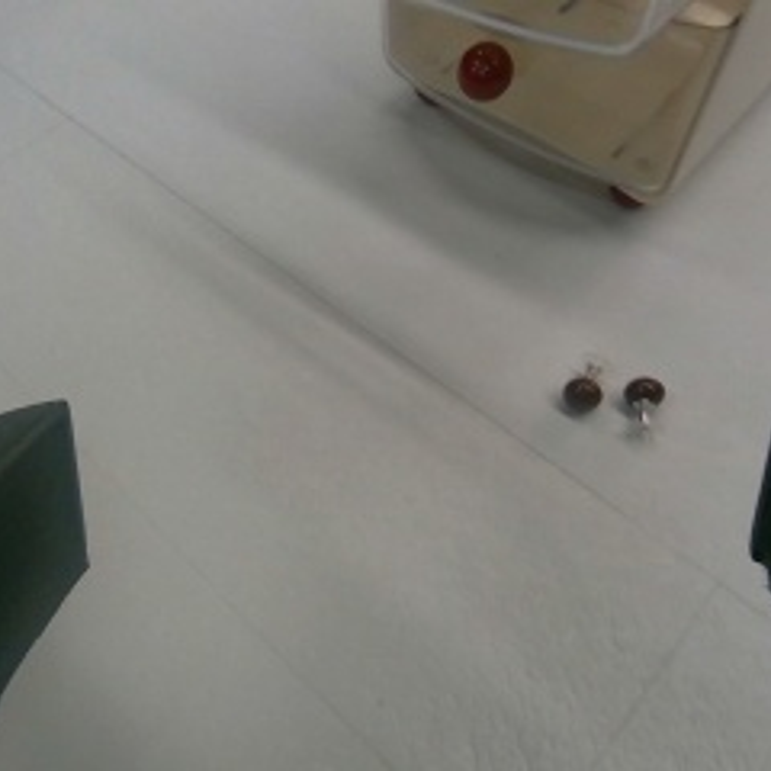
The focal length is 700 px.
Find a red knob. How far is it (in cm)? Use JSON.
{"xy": [486, 65], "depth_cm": 21.3}
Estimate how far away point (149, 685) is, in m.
0.18
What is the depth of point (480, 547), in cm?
19.7
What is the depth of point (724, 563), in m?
0.19
